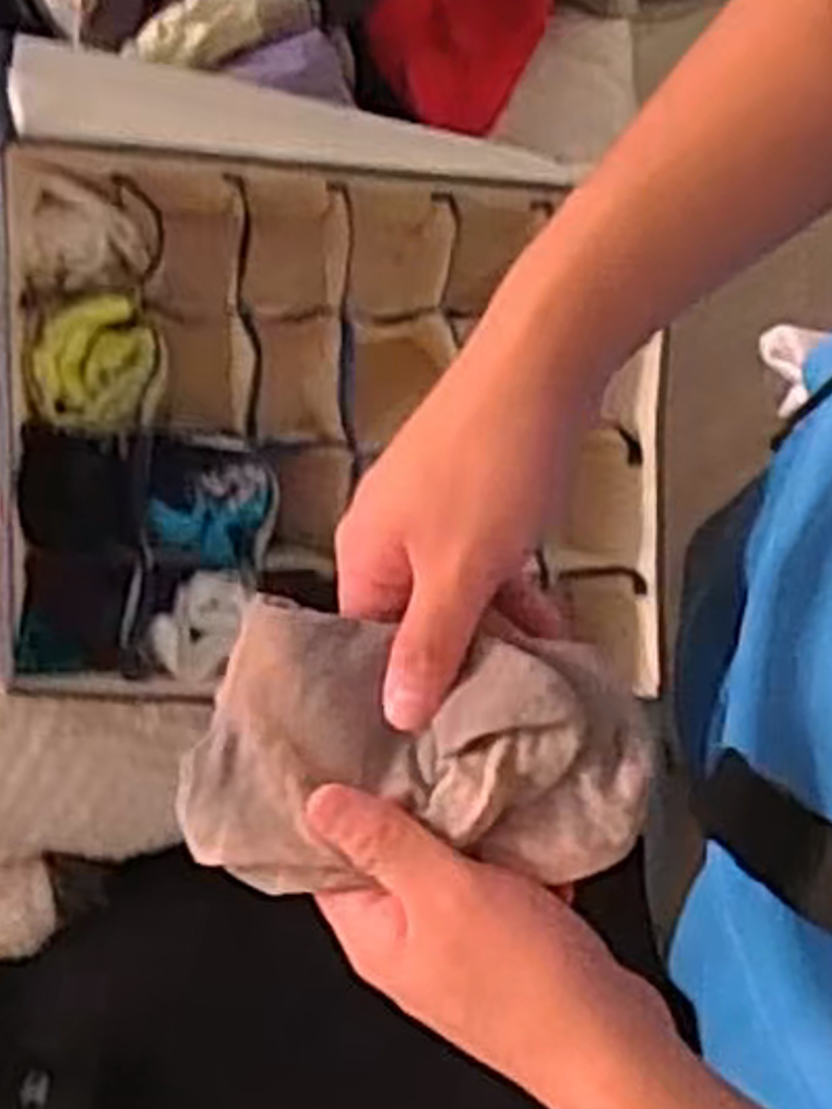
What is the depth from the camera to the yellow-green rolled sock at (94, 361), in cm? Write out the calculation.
Edge pixels: (94, 292), (94, 431)
True size across the line of sight ≈ 6.4 cm
Apparent size = 431 − 292 = 139 px
Focal length ≈ 1460 px
Depth = focal length × true size / apparent size = 1460 × 6.4 / 139 = 67.2 cm
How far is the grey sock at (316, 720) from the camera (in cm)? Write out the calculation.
Edge pixels: (186, 754), (644, 823)
True size across the line of sight ≈ 14.7 cm
Apparent size = √((644 − 186)² + (823 − 754)²) = 463 px
Depth = focal length × true size / apparent size = 1460 × 14.7 / 463 = 46.4 cm
